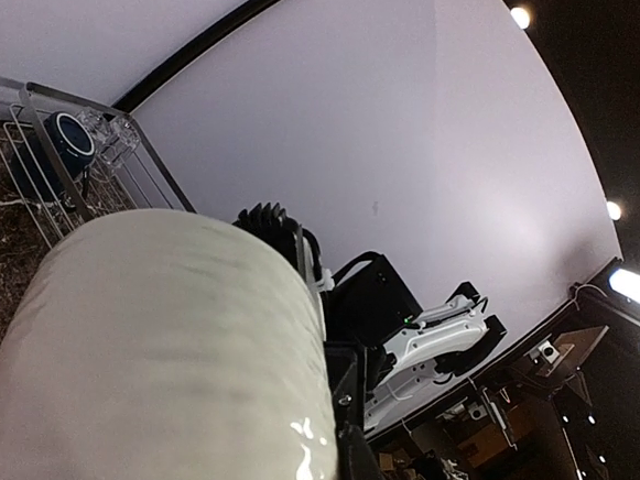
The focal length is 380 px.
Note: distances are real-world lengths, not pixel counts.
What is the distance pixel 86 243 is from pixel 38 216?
17.60 inches

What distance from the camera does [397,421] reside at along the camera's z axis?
874 millimetres

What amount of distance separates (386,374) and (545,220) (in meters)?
0.68

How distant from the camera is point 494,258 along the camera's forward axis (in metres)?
0.82

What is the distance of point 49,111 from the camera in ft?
1.26

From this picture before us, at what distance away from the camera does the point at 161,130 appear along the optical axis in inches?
29.42

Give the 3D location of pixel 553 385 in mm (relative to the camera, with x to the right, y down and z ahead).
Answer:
(537, 333, 710)

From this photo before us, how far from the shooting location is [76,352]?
56 mm

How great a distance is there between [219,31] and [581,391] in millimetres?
4434

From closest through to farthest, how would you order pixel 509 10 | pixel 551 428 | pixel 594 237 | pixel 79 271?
pixel 79 271, pixel 509 10, pixel 594 237, pixel 551 428

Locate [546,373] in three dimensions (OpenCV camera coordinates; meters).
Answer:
(0.568, 0.333, 0.789)

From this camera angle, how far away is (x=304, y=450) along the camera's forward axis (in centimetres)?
6.6

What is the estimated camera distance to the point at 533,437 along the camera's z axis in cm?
335.7

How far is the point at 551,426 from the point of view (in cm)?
339.6

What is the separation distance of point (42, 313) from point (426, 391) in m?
0.93

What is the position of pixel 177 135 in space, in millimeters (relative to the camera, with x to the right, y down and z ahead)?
(-304, -223, 751)

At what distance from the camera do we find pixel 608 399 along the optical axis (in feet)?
9.53

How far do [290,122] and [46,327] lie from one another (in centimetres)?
73.8

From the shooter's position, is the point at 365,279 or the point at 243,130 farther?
the point at 243,130

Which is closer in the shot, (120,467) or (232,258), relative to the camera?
(120,467)

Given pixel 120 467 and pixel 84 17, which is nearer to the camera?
pixel 120 467

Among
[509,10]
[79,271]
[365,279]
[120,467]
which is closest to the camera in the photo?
[120,467]

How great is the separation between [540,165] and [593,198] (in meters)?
0.19
